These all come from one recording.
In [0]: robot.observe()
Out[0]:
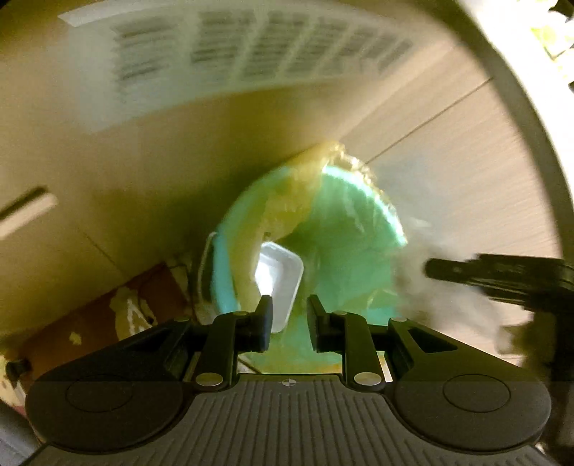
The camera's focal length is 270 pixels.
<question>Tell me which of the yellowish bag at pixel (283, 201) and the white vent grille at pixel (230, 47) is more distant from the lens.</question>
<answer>the yellowish bag</answer>
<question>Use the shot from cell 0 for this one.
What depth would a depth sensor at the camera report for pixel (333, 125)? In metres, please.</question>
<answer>roughly 0.334 m</answer>
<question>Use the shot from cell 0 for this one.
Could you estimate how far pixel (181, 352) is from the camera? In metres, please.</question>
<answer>roughly 0.076 m</answer>
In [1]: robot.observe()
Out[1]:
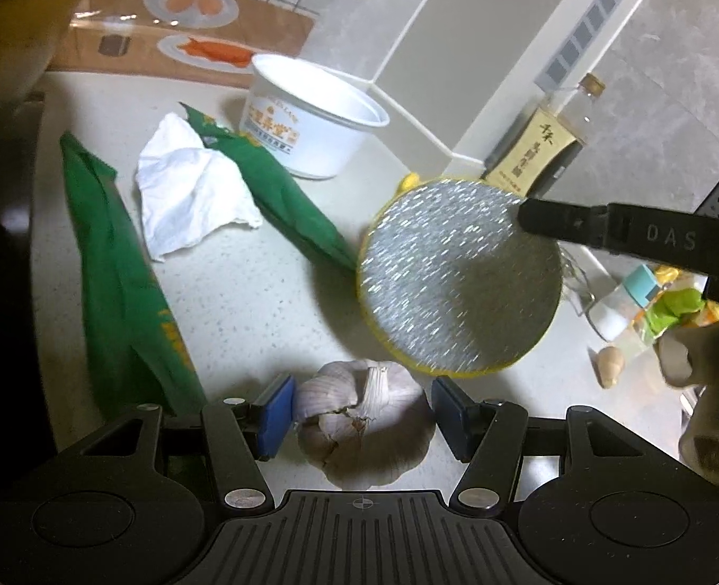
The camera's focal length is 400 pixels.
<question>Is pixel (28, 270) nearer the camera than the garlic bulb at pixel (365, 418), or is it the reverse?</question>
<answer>the garlic bulb at pixel (365, 418)</answer>
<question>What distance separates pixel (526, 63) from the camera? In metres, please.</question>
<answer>roughly 0.415 m</answer>
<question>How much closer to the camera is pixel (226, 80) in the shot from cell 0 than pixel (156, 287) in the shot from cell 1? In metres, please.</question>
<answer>0.051 m</answer>
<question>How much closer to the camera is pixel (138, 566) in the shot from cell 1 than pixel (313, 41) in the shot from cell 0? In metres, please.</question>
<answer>0.093 m</answer>
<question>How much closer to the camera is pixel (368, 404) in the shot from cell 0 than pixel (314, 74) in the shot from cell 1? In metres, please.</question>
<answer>0.332 m</answer>
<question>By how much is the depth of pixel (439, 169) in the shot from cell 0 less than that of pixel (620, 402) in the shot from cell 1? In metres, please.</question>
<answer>0.058 m</answer>
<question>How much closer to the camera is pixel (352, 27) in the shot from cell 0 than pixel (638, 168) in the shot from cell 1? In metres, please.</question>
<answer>0.343 m</answer>
